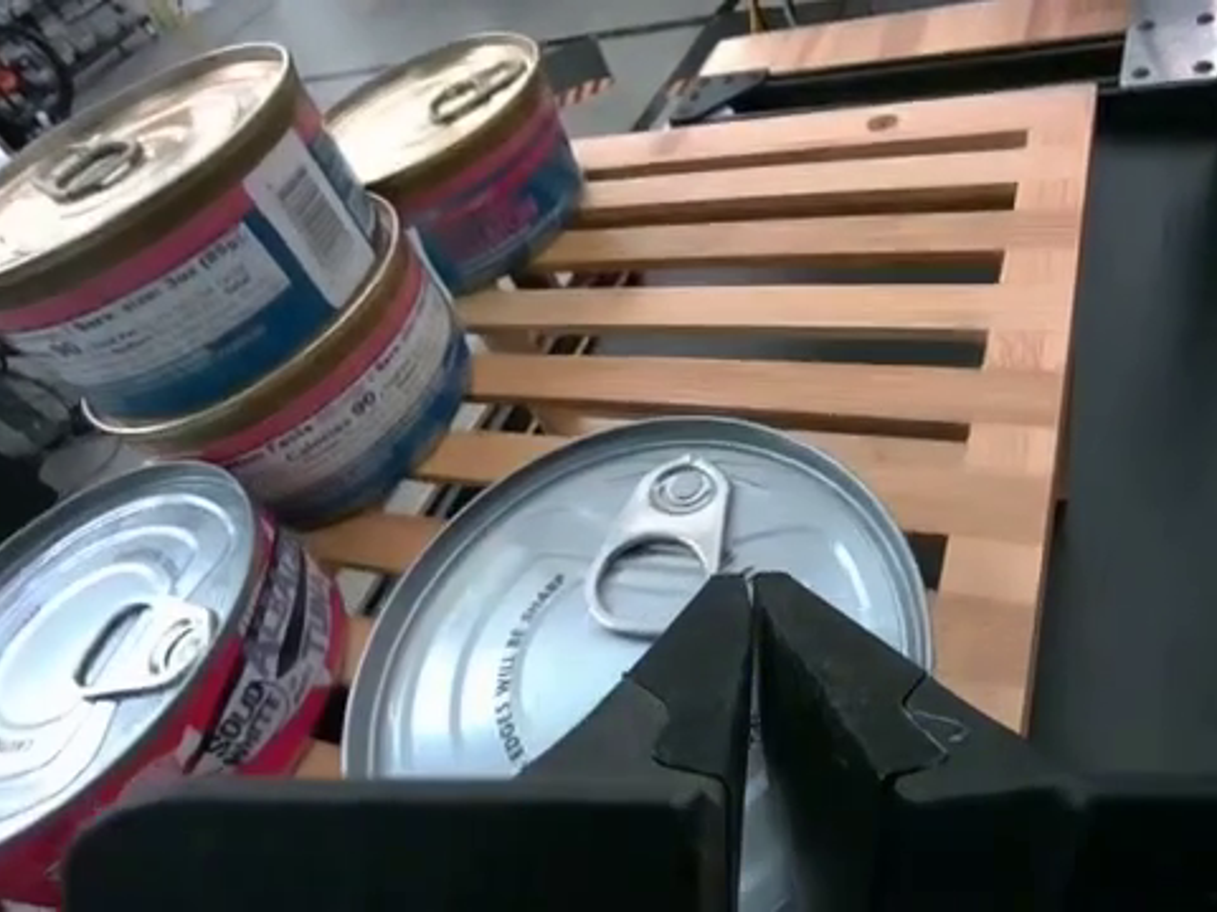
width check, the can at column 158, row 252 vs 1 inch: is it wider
yes

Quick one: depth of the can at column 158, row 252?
The z-distance from the camera to the can at column 158, row 252 is 5.7 inches.

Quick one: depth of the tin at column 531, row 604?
From where the picture was taken, the tin at column 531, row 604 is about 5.4 inches away.

